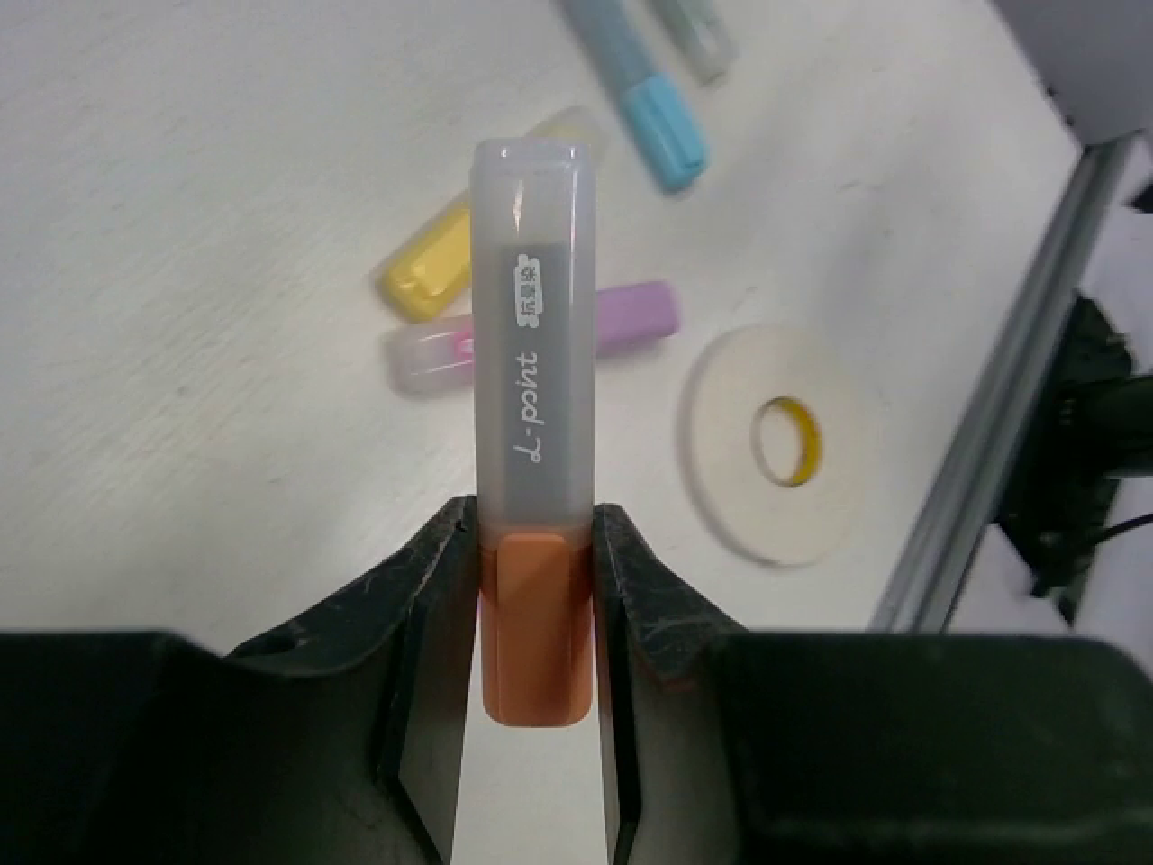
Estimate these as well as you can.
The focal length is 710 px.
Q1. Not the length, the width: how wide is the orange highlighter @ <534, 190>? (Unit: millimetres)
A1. Somewhere near 23mm.

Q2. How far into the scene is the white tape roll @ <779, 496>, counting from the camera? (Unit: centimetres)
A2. Roughly 31.9cm from the viewpoint.

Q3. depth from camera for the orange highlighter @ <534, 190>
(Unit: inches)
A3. 5.2in or so.

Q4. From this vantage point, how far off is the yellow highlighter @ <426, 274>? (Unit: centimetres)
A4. I'd estimate 24.1cm.

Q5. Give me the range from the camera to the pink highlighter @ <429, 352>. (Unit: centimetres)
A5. Looks like 24.5cm.

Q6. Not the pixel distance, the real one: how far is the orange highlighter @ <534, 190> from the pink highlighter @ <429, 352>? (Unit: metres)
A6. Around 0.122m.

